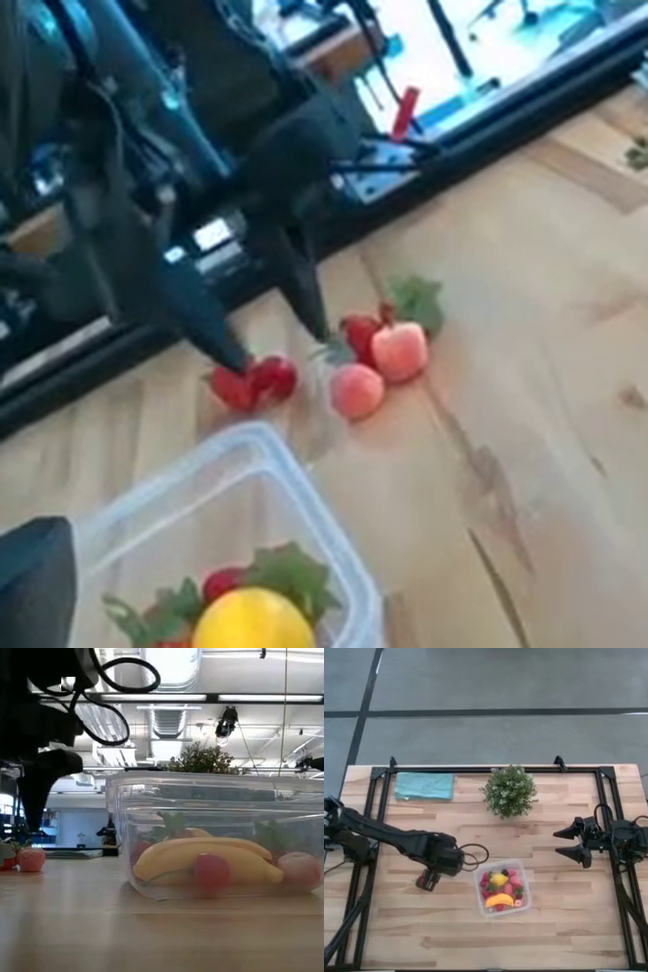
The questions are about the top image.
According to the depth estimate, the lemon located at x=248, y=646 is 30.8 cm from the camera.
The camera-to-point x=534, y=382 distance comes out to 43.1 cm.
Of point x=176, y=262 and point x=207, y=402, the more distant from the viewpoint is point x=207, y=402.
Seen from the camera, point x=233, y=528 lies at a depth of 45.1 cm.
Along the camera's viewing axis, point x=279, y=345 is 62.5 cm out.
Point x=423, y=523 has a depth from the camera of 38.3 cm.
